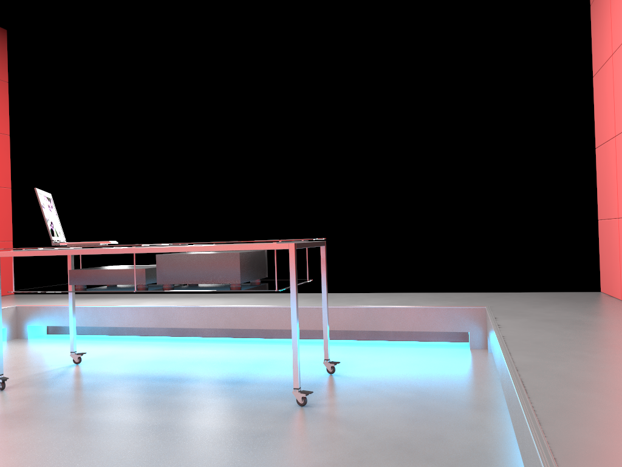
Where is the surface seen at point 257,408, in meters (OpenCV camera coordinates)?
(-0.22, 0.72, 2.21)

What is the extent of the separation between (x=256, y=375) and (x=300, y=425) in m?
0.80

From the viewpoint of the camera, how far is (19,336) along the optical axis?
13.4 feet

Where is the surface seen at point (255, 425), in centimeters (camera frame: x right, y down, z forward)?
(-21, 72, 201)

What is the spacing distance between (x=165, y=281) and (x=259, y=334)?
4.46 ft

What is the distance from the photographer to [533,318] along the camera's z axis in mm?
2711

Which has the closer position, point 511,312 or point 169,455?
point 169,455

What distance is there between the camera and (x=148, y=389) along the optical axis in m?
2.56

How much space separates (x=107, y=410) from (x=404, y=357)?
1.59 metres

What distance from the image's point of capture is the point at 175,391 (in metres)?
2.51

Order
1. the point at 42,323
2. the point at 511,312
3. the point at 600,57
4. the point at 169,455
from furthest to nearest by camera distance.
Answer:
1. the point at 42,323
2. the point at 600,57
3. the point at 511,312
4. the point at 169,455

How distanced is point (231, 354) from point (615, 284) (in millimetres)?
2440

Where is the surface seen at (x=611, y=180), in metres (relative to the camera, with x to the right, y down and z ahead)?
(1.89, -0.33, 3.39)

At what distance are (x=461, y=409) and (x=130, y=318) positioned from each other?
254cm

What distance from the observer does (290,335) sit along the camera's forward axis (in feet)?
12.2

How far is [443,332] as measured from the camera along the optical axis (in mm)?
3451

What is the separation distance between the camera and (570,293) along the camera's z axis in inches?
147

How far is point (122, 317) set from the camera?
3.85 meters

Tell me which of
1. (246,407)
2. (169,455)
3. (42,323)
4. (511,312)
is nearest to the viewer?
(169,455)

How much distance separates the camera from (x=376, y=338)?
11.7 ft

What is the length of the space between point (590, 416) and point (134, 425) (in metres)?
1.58

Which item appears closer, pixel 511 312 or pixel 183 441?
pixel 183 441

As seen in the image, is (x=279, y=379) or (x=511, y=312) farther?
(x=511, y=312)
